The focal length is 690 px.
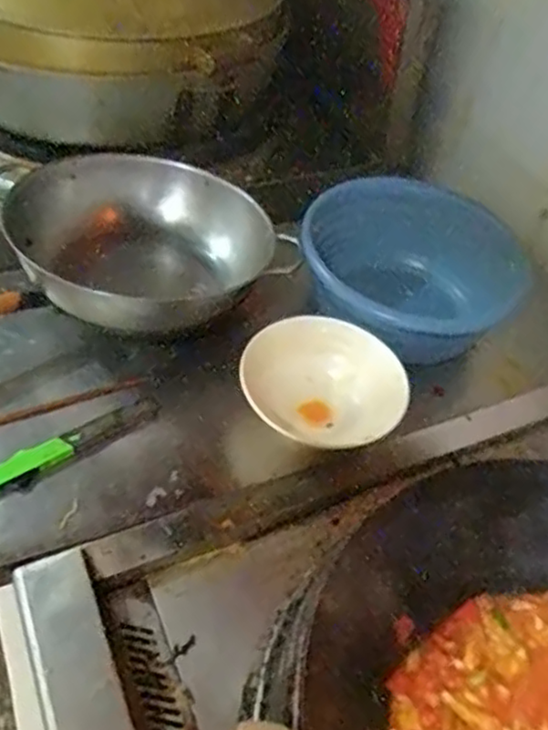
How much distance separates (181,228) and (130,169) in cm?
11.6

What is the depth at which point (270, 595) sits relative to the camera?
800mm

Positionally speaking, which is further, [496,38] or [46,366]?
[496,38]

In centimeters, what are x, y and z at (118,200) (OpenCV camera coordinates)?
(-24.1, -25.4, 106.3)

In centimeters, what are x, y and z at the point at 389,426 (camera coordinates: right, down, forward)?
(15.0, 8.0, 89.2)

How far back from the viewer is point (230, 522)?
2.767 feet

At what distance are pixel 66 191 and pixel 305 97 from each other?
0.634 m

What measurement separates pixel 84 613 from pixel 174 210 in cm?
61.1

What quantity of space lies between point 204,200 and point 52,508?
51.6cm

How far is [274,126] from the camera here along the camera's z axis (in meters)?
1.469

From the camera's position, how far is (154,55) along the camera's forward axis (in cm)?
125.1

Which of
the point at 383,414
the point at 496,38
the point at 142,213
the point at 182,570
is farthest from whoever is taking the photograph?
the point at 496,38

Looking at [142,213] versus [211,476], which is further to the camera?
[142,213]

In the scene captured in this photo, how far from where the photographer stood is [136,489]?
828 millimetres

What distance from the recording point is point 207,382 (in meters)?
0.917

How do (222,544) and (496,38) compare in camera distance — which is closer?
(222,544)

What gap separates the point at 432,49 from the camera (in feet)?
4.580

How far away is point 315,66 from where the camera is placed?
1413mm

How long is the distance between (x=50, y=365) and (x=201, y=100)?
0.704 m

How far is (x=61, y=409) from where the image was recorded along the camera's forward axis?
89.7 cm

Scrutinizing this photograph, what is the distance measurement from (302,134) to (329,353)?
755mm

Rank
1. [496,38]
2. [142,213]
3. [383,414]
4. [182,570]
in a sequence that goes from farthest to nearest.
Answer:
[496,38], [142,213], [383,414], [182,570]

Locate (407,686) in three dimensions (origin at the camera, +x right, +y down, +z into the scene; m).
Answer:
(0.125, 0.304, 0.650)
